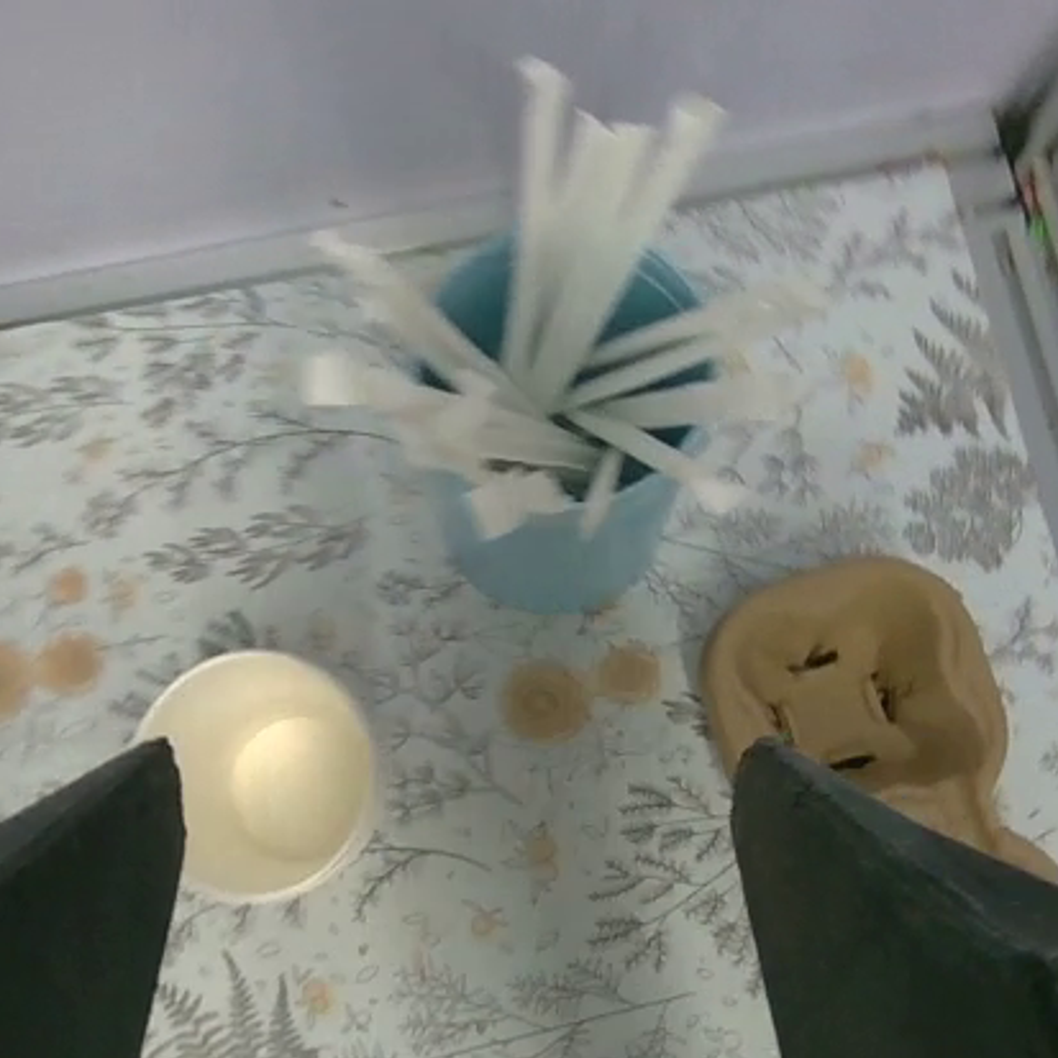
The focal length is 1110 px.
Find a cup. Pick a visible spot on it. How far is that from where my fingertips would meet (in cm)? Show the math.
Where the fingertips would meet: at (455, 764), depth ≈ 14.9 cm
Cup: at (257, 718), depth ≈ 39.1 cm
Forward = object depth - fingertip depth = 39.1 - 14.9 = 24.2 cm
Right of the fingertips ≈ -7.1 cm
Down from the fingertips ≈ 1.4 cm
Straight-line distance = √(forward² + right² + down²) = √(24.2² + (-7.1)² + 1.4²) = 25.3 cm
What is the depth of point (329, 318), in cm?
55.1
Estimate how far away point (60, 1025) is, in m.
0.104
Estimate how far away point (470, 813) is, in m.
0.496
